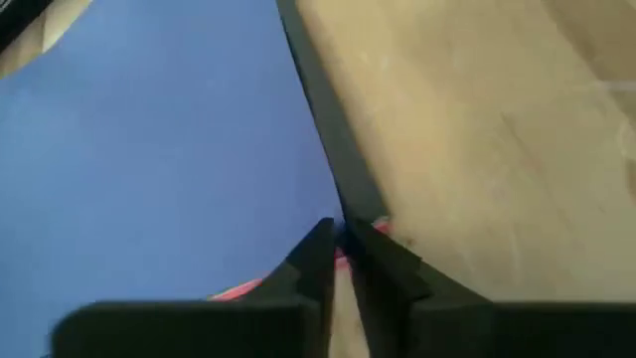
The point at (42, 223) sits 19.1 cm from the camera.
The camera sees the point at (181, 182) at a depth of 15.6 cm.
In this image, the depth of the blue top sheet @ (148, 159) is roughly 16.9 cm.
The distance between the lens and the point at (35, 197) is 19.9 cm.
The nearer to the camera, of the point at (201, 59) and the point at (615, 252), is the point at (615, 252).
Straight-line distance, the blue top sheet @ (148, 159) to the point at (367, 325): 14.0 cm.
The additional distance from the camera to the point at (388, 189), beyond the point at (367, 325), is 2.3 cm.
